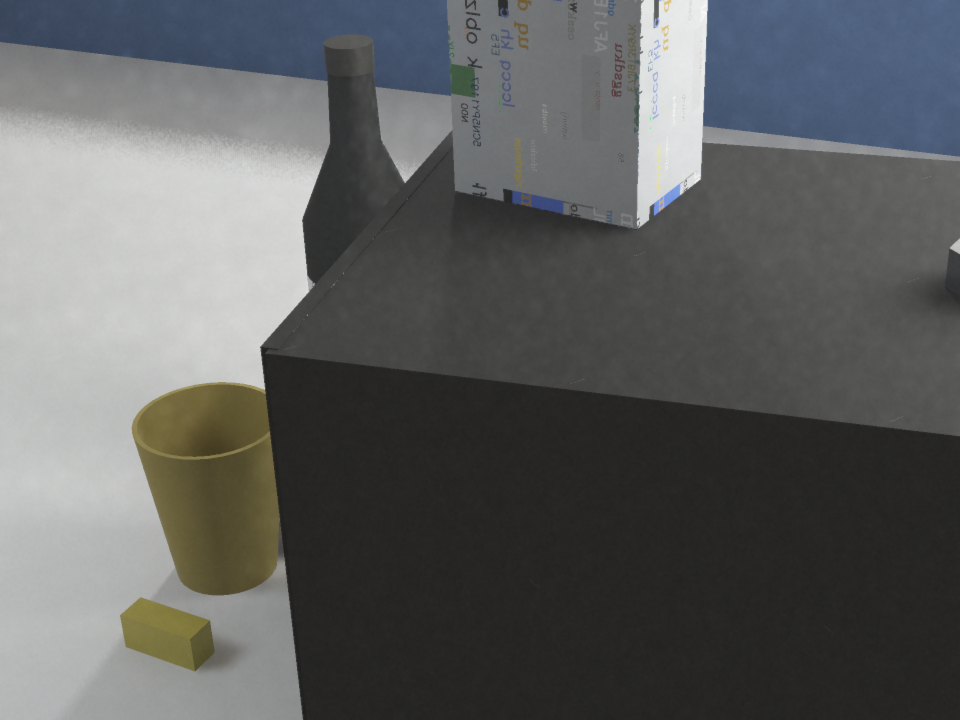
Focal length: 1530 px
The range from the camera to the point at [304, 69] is 182.1 cm.
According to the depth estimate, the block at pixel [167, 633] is 87.9 cm from the camera.
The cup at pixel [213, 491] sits 89.6 cm from the camera.
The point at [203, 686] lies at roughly 87.1 cm from the camera.
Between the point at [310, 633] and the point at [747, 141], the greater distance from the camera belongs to the point at [747, 141].
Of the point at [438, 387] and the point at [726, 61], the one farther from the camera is the point at [726, 61].
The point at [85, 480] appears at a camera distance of 106.5 cm.
